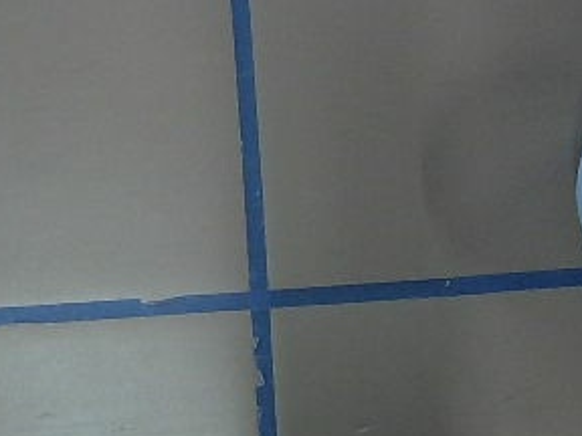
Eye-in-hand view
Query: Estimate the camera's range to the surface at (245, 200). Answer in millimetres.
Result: 505 millimetres
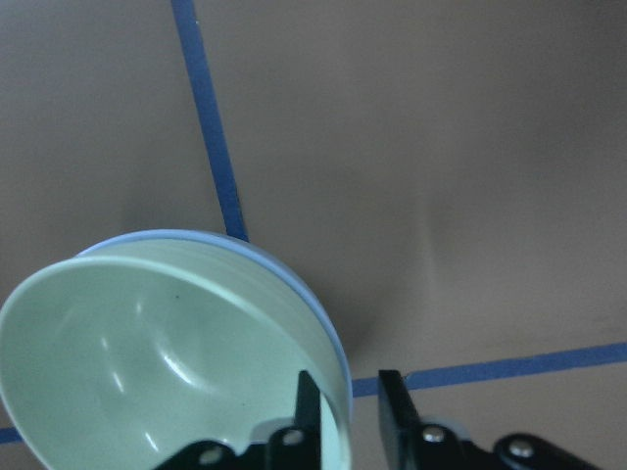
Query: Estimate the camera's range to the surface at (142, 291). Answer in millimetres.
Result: 199 millimetres
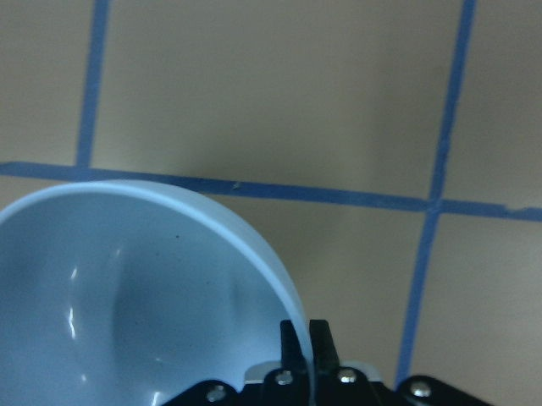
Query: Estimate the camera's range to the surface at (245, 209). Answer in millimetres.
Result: 271 millimetres
